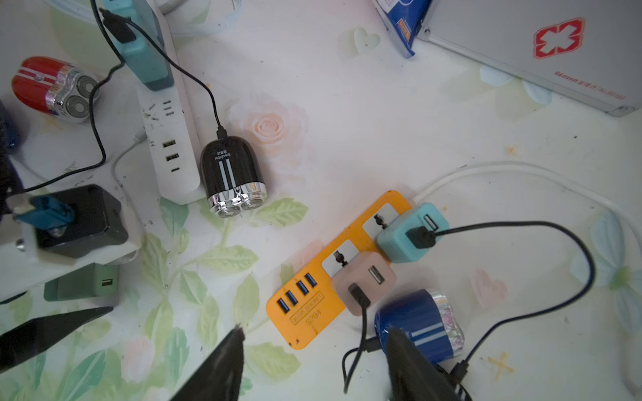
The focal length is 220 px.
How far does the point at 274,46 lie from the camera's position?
274mm

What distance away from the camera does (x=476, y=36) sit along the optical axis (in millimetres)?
252

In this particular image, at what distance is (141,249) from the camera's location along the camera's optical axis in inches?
9.19

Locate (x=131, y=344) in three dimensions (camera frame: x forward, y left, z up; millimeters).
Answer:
(219, 179, -122)

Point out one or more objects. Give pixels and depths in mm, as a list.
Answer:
- blue shaver [417, 322]: 193 mm
- teal charger [139, 44]: 191 mm
- red shaver [52, 88]: 229 mm
- orange power strip [302, 308]: 197 mm
- white power strip [170, 138]: 226 mm
- black shaver [231, 173]: 213 mm

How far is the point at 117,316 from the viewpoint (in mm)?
223

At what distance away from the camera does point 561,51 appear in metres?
0.231

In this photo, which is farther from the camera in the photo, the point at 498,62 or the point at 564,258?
the point at 498,62

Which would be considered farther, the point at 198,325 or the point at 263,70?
the point at 263,70

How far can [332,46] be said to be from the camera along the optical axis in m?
0.275

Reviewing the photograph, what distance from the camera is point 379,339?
203mm

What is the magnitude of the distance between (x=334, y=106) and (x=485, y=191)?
0.620ft

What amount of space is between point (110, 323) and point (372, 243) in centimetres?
26.7

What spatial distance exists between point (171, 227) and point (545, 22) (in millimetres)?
417

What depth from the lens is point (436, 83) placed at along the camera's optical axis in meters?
0.267

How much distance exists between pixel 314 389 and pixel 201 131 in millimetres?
278

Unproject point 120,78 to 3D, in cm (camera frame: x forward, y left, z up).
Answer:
(26.5, 23.0, 14.5)

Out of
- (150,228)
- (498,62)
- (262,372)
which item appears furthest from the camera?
(498,62)
